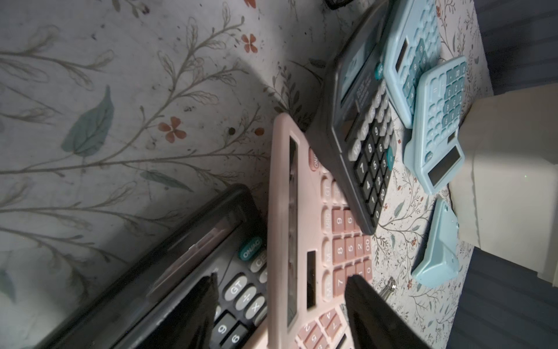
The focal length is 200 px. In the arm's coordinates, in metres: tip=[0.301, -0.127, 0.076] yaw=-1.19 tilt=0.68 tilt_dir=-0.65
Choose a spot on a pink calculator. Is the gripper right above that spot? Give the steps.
Pink calculator: at (302, 235)
Where the gripper would land: (278, 284)
Offset right in the picture ≈ 0.026 m
Offset up in the picture ≈ 0.012 m
Picture right, in the arm's axes = (cos(yaw), sin(yaw)) = (cos(-1.19), sin(-1.19)) = (0.372, -0.928)
Picture up, in the arm's axes = (-sin(yaw), cos(yaw)) = (0.928, 0.372)
Move = offset right * picture right + offset up * picture up = 0.026 * (0.372, -0.928) + 0.012 * (0.928, 0.372) = (0.021, -0.020) m
Goal = tip + move = (0.301, -0.127) + (0.021, -0.020) = (0.322, -0.147) m
Length of the move = sqrt(0.021^2 + (-0.020)^2) = 0.029 m
Lined up (within 0.02 m)? 0.029 >= 0.02, so no
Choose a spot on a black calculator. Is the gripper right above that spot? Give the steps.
Black calculator: at (238, 302)
Where the gripper would land: (278, 284)
Offset right in the picture ≈ -0.003 m
Offset up in the picture ≈ -0.035 m
Picture right, in the arm's axes = (cos(yaw), sin(yaw)) = (cos(-1.19), sin(-1.19)) = (0.372, -0.928)
Picture up, in the arm's axes = (-sin(yaw), cos(yaw)) = (0.928, 0.372)
Move = offset right * picture right + offset up * picture up = -0.003 * (0.372, -0.928) + (-0.035) * (0.928, 0.372) = (-0.034, -0.010) m
Goal = tip + move = (0.301, -0.127) + (-0.034, -0.010) = (0.267, -0.137) m
Length of the move = sqrt((-0.034)^2 + (-0.010)^2) = 0.035 m
Lined up (within 0.02 m)? 0.035 >= 0.02, so no
